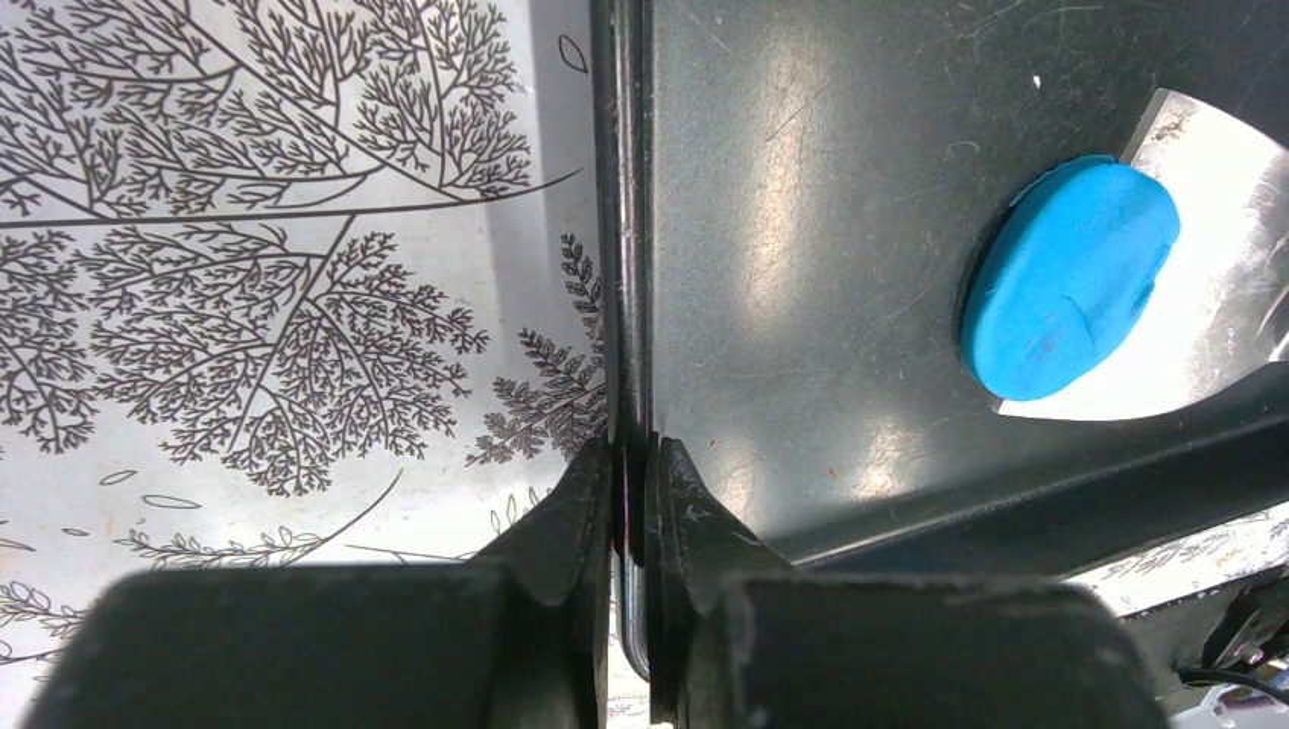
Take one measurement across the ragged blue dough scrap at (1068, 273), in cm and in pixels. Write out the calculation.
Real size ≈ 6.5 cm
Edges: (1006, 398), (1123, 164)
Size in pixels = √((1123 - 1006)² + (398 - 164)²) = 262 px
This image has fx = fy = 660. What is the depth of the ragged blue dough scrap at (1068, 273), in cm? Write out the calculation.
Distance from the camera = focal length · real size / size in pixels = 660 · 6.5 / 262 = 16.4 cm
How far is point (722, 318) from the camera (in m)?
0.147
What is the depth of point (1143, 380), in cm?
21.3
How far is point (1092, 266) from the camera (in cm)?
16.8
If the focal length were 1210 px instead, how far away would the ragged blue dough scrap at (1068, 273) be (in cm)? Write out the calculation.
Distance from the camera = focal length · real size / size in pixels = 1210 · 6.5 / 262 = 30.0 cm
